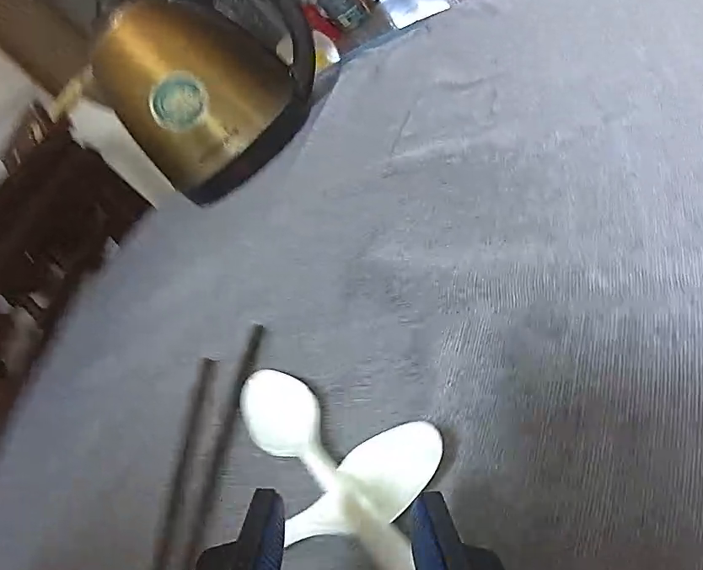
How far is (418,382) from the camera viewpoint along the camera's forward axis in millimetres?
180

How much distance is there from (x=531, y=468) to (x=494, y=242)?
0.100 meters

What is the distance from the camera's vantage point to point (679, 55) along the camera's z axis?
217 millimetres

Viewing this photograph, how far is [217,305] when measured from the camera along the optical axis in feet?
1.044

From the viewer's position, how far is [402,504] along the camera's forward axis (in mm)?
146

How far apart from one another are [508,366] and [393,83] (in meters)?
0.309

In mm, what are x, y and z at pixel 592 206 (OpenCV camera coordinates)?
(94, -33, 187)

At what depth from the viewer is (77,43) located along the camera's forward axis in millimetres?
2362

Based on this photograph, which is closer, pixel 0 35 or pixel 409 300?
pixel 409 300

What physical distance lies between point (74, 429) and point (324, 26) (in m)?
3.741

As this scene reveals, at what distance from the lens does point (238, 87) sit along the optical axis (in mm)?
407

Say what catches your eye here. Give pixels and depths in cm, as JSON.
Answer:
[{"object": "crossed spoons", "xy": [284, 410], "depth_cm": 20.6}, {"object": "chopsticks", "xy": [185, 449], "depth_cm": 23.9}]

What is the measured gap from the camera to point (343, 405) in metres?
0.195

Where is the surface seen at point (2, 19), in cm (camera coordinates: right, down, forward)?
(-172.6, -144.8, 194.3)

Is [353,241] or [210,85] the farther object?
[210,85]

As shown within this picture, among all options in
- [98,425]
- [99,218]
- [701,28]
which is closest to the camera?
[701,28]

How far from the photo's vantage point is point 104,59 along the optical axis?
1.262 feet

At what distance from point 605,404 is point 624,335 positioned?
0.079 feet
